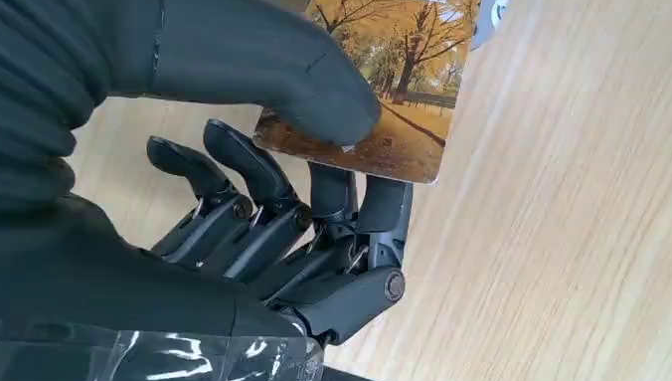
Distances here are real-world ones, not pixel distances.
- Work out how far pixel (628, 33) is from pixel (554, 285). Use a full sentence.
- The Euclidean distance from pixel (628, 33) to pixel (554, 285) measures 128 mm.
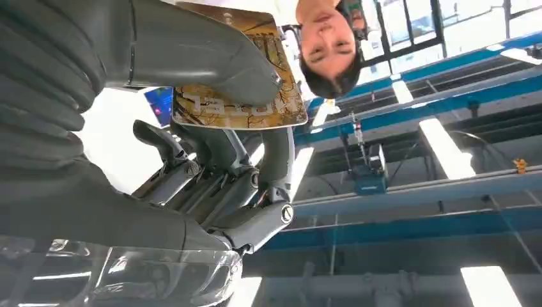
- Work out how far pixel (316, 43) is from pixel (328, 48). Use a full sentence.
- The Euclidean distance from pixel (316, 43) to pixel (328, 48) measures 37 mm.
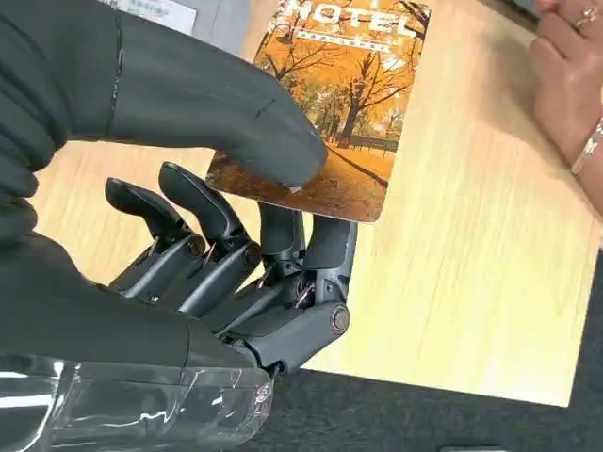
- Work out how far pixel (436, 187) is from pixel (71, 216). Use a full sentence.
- The Euclidean distance from pixel (436, 187) to pixel (71, 216) measures 264 mm.
